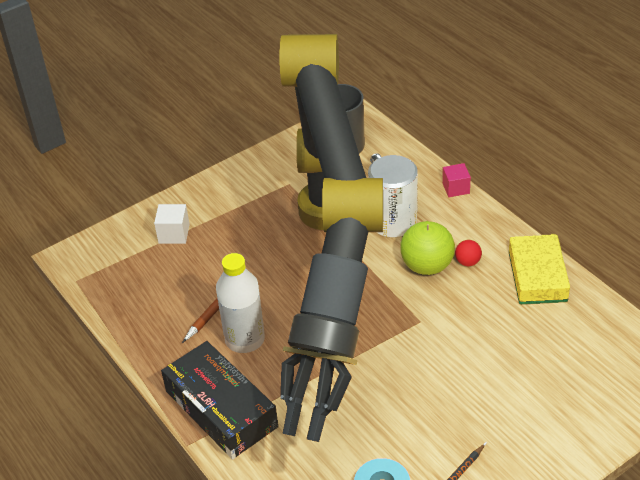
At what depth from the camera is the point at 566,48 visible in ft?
11.921

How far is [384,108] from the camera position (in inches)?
136.30

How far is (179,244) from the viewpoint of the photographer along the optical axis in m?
1.762

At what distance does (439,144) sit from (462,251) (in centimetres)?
168.6

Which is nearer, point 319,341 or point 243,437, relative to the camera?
point 319,341

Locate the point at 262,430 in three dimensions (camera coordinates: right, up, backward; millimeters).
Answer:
(-75, -248, -1482)

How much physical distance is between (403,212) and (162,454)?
114.1 cm

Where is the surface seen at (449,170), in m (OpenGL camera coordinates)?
(0.205, 0.110, -1.801)

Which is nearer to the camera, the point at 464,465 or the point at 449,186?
the point at 464,465

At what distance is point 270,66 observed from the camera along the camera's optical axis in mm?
3647

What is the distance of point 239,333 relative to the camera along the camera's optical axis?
1570 millimetres

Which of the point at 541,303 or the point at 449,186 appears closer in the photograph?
the point at 541,303

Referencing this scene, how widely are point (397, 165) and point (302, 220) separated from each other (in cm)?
18.1

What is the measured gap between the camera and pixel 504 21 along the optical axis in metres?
3.759

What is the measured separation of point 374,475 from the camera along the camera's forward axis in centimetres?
142.9

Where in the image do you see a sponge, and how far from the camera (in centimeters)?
(538, 269), 164.1 centimeters

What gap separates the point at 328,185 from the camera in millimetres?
1375

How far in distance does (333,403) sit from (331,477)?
164 millimetres

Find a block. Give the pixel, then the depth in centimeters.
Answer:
(172, 223), 173.5 centimeters
